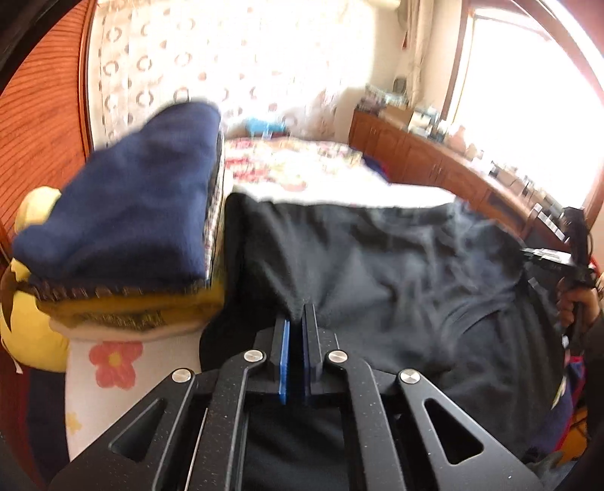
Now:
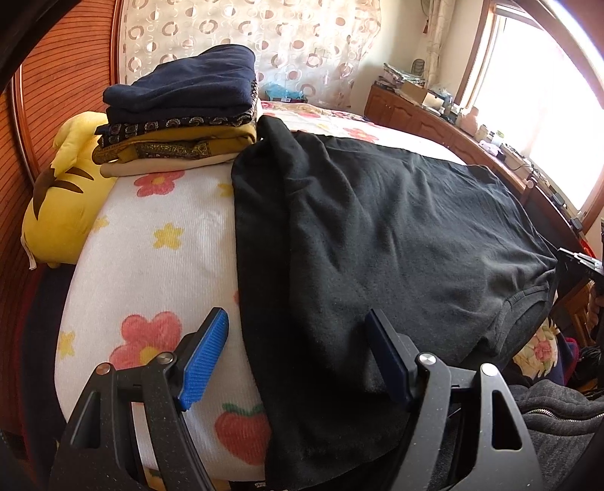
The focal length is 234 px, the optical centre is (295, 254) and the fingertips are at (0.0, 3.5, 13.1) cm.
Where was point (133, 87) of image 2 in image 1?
[46, 231]
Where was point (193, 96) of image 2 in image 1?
[115, 262]
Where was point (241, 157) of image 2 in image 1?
[209, 324]
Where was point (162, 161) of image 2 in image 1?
[112, 330]
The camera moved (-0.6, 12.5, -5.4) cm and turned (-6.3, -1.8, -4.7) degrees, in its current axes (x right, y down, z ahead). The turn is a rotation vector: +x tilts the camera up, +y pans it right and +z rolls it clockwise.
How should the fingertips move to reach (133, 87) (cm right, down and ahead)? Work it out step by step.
Match in image 1: (46, 231)
Lens distortion: too large to triangulate
Estimated depth ≈ 14.3 cm
Right of the camera ≈ -16.0 cm
Down from the camera ≈ -16.4 cm
From the fingertips = (right, down, depth) - fingertips = (-16.0, -16.4, 14.3) - (0.0, 3.5, 13.1) = (-16.0, -19.9, 1.2) cm
Would closing now pinch that exact spot? no
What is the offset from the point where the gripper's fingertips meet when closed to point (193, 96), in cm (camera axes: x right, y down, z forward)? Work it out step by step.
Match in image 1: (115, 262)
Lens distortion: too large to triangulate
Estimated depth ≈ 15.7 cm
Right of the camera ≈ -9.0 cm
Down from the camera ≈ -13.9 cm
From the fingertips = (right, down, depth) - fingertips = (-9.0, -13.9, 15.7) - (0.0, 3.5, 13.1) = (-9.0, -17.4, 2.6) cm
Would closing now pinch that exact spot? no
